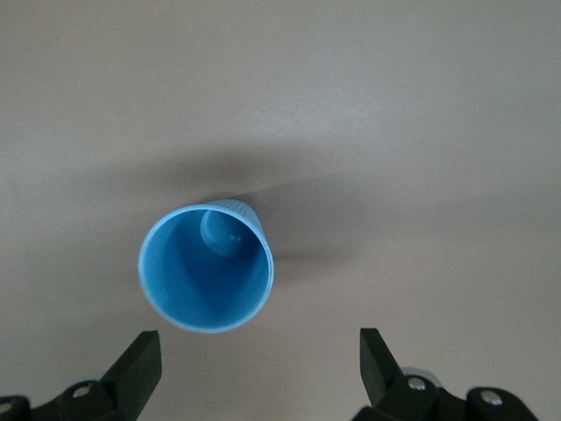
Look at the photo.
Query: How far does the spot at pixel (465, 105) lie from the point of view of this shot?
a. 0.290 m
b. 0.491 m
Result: a
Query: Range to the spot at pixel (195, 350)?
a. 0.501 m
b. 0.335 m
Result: b
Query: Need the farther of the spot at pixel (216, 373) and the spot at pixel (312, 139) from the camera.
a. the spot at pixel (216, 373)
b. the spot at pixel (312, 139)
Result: a
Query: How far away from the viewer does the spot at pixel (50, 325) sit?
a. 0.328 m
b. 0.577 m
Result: a
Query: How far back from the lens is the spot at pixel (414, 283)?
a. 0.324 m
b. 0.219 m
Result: a
